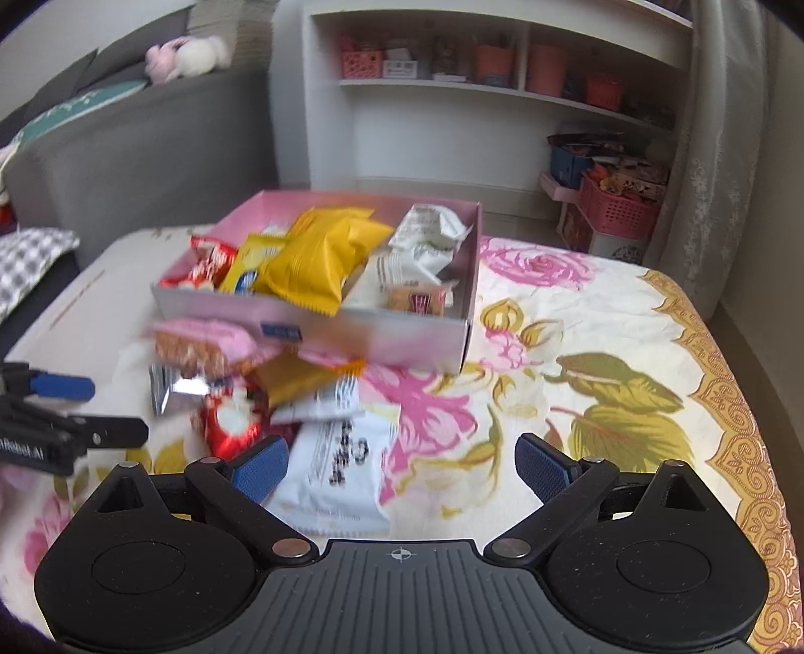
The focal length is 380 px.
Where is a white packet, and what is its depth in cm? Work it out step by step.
Position in the image: (333, 403)
Endpoints: (273, 412), (357, 394)
Size in pixels = √((357 - 273)² + (412 - 394)²) = 86 px
Physical size ≈ 4.8 cm
Depth = focal length · physical size / size in pixels = 380 · 4.8 / 86 = 21.2 cm
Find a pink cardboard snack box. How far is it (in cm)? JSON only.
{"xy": [386, 337], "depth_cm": 23.5}
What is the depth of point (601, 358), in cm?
25.9
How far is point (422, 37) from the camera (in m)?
0.79
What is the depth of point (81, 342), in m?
0.27
